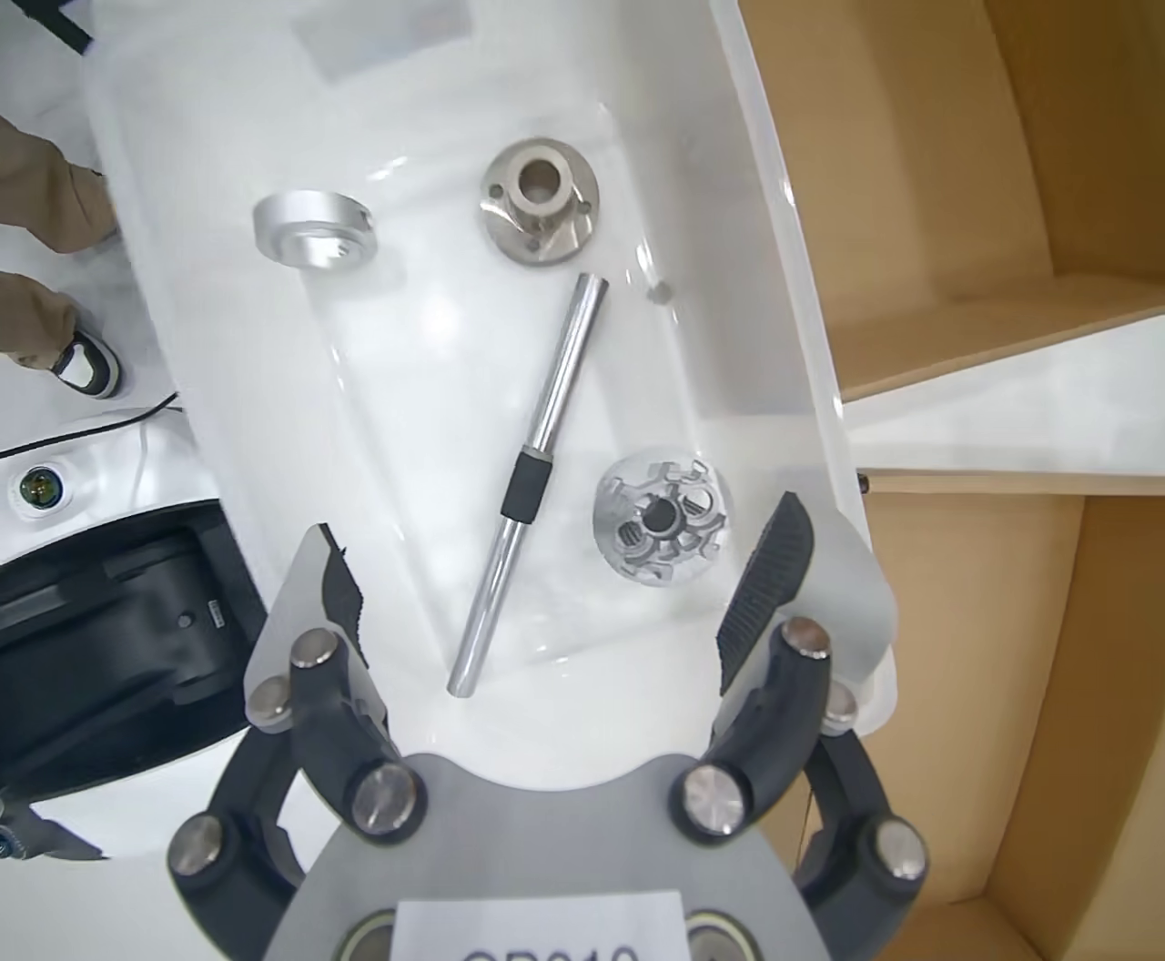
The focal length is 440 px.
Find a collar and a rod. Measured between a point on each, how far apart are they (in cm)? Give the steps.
Collar: pixel (310, 227), depth ≈ 17.0 cm
Rod: pixel (527, 482), depth ≈ 21.4 cm
Difference in the image plane ≈ 13.5 cm
Depth difference = 21.4 − 17.0 = 4.4 cm
Distance = √(difference in the image plane² + depth difference²) = √(13.5² + 4.4²) = 14.2 cm
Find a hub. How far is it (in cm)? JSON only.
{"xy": [662, 520], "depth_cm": 16.6}
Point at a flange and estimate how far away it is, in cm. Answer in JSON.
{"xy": [541, 204], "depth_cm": 19.8}
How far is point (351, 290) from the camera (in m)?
0.213
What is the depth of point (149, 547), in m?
0.533
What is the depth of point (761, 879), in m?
0.050
